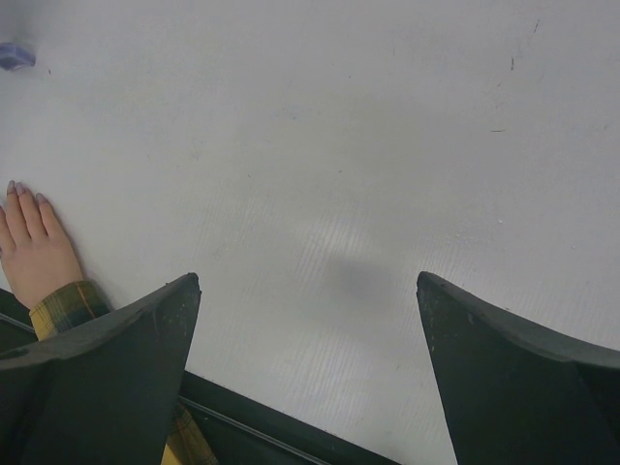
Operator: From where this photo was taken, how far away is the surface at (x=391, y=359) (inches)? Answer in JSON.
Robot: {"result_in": 15.0}
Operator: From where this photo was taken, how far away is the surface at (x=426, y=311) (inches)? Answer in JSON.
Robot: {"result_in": 5.4}
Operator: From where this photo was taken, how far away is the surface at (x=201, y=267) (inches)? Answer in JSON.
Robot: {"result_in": 16.4}
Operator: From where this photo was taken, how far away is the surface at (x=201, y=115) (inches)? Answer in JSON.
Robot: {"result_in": 16.8}
